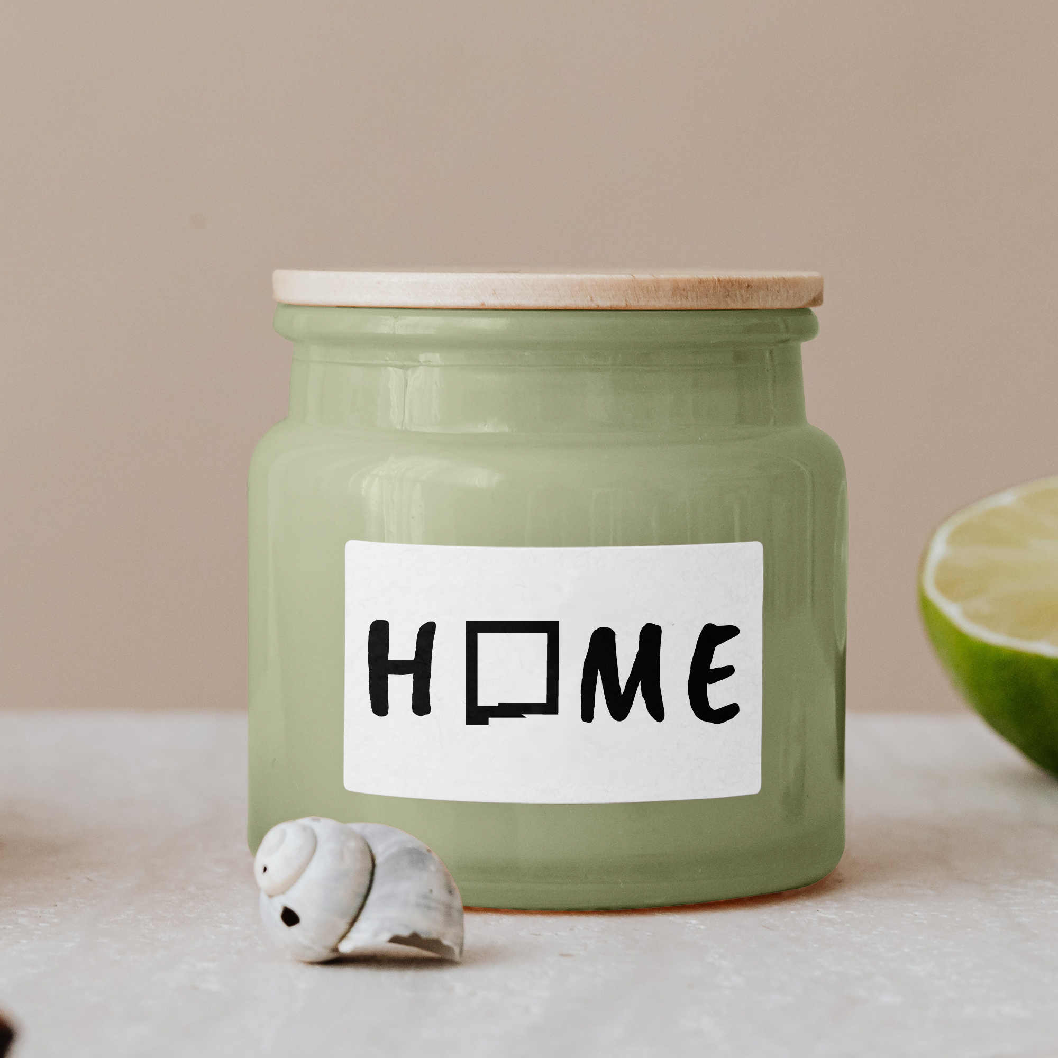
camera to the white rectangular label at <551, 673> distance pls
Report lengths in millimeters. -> 362 mm
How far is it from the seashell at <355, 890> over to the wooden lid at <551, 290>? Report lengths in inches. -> 3.7 in
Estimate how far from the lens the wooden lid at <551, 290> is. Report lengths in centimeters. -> 35.8 cm
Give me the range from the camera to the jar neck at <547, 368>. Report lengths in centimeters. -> 36.4 cm
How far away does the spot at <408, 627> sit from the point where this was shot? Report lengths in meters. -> 0.365 m
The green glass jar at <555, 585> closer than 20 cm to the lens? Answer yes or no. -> no
